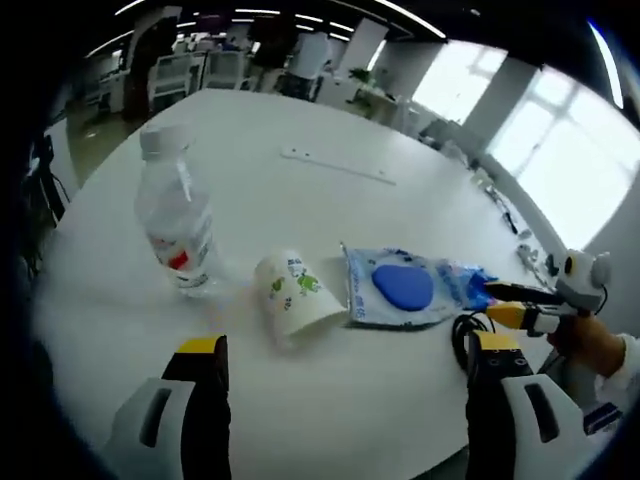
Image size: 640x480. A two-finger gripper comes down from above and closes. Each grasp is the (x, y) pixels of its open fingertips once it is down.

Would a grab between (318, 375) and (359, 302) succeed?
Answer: No

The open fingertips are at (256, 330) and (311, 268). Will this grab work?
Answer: Yes

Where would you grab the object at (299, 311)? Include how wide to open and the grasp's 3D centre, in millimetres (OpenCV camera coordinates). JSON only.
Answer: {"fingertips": [[251, 306], [326, 283]], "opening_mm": 81, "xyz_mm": [-48, 46, 196]}

